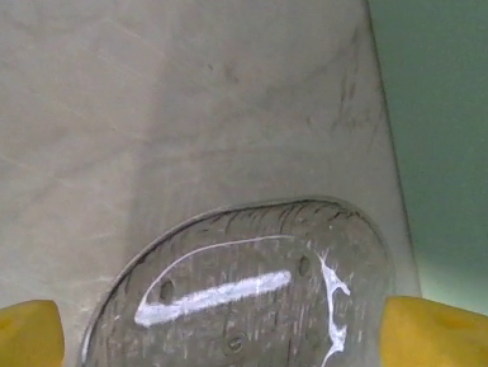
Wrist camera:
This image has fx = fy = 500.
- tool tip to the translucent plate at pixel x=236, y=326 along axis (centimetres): 9
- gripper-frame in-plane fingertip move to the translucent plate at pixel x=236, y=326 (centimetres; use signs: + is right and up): [1, -10]
